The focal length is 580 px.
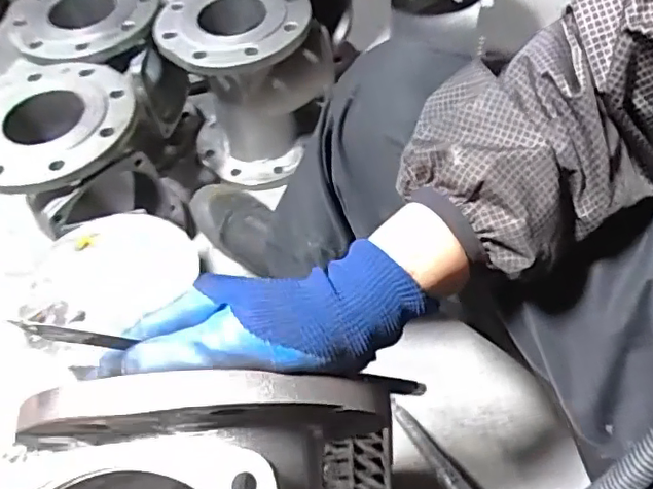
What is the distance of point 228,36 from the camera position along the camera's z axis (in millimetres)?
783

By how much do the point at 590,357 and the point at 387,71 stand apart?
0.733ft

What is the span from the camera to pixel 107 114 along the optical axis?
0.70 meters

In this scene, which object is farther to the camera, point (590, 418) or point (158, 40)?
point (158, 40)

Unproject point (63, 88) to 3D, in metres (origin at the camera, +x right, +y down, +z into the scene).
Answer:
(-0.329, -0.196, 0.729)

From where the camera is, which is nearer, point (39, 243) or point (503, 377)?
point (503, 377)

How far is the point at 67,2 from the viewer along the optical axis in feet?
2.75

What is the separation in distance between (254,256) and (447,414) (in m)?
0.31

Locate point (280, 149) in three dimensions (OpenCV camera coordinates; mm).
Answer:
(-76, -155, 953)

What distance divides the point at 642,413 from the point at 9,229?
2.800 feet

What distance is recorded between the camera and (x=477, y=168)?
0.29 metres

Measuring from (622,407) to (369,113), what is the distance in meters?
0.25

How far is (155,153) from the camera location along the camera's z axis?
0.96m

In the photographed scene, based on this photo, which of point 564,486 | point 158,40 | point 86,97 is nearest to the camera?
point 564,486

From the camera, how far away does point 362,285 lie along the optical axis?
0.29m

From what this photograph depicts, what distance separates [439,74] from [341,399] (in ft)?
0.72

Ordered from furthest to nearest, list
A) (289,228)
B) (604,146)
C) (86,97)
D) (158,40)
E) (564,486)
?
1. (158,40)
2. (86,97)
3. (564,486)
4. (289,228)
5. (604,146)

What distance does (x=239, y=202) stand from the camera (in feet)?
2.52

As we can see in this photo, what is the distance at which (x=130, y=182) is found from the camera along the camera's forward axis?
872 mm

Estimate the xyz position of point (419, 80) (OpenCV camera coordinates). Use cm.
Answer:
(6.1, -10.8, 38.4)

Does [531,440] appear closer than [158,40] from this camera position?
Yes

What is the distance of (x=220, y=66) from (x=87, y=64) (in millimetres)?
169

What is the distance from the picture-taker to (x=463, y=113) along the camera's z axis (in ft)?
1.02
